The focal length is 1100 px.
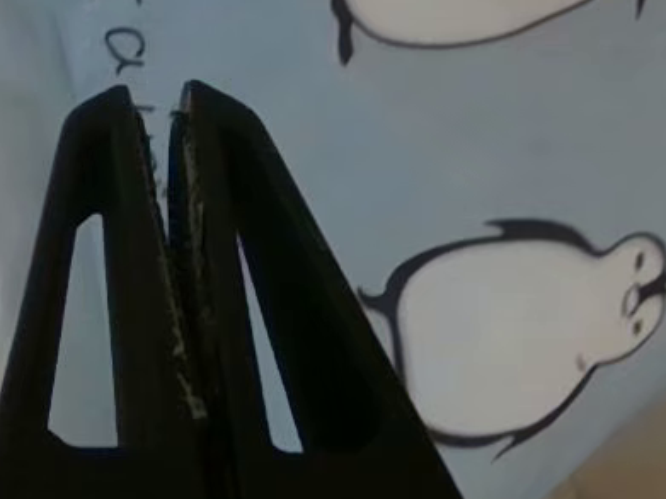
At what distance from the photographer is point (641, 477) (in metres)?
0.794

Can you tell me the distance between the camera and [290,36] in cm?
28.5

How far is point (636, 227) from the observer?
0.356 metres

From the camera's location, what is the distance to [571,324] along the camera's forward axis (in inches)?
13.62

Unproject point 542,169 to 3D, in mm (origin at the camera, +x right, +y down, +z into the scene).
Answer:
(56, -23, 325)

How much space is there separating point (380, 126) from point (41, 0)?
138 mm

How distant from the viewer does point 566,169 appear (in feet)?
1.085

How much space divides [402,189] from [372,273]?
2.4 cm

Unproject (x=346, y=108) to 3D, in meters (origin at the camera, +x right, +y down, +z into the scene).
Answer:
(0.002, -0.037, 0.293)

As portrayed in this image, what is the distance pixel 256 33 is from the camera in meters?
0.287

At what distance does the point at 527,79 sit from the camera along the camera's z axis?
317 millimetres

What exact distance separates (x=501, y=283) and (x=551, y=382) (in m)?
0.041

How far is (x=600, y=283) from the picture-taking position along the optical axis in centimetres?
35.0

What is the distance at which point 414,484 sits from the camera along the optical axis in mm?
86

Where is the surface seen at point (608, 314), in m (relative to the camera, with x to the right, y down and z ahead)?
(0.080, 0.019, 0.358)
